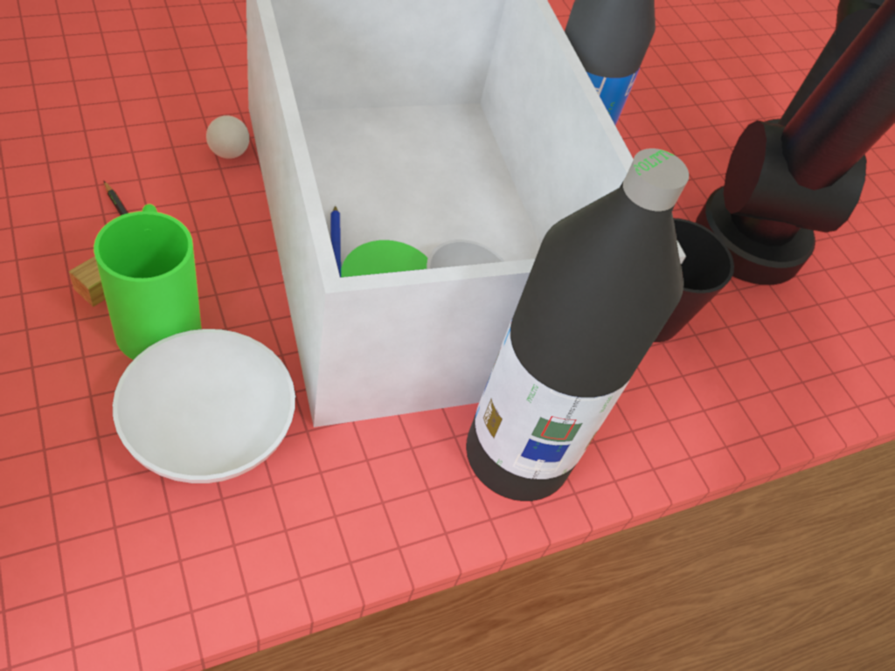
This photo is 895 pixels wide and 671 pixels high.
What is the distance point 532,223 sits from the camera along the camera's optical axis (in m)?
0.835

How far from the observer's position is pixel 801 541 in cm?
149.4

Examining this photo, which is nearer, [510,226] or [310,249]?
[310,249]

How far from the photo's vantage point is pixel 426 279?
1.819 ft

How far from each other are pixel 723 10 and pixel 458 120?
0.473 metres

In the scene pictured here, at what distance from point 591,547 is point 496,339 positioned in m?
0.884

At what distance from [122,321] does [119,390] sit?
5.4cm

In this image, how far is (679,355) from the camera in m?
0.776

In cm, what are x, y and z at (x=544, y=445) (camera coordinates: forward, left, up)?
(58.9, -6.8, -7.6)

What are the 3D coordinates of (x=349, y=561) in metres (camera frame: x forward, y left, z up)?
(0.611, 0.071, -0.162)

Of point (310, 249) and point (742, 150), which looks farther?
point (742, 150)

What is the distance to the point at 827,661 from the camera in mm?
1372

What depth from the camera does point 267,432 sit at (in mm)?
647

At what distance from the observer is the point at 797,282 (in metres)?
0.859

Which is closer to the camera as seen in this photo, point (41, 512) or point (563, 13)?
point (41, 512)

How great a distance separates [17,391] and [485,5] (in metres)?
0.550

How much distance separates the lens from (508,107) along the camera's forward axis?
2.820ft
